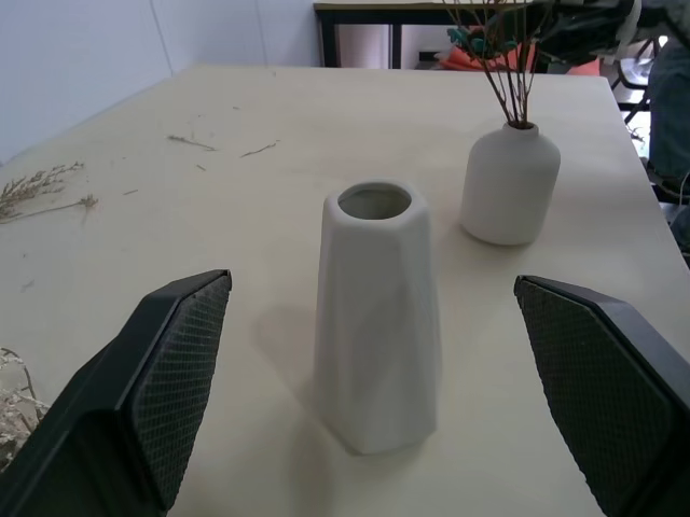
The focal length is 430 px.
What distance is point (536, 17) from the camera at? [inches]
about 11.2 inches

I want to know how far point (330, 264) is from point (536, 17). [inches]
about 9.5 inches

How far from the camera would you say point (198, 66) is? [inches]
about 35.5 inches

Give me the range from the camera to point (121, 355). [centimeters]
about 6.4 centimeters

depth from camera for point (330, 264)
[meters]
about 0.180 meters

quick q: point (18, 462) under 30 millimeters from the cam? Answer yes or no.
no

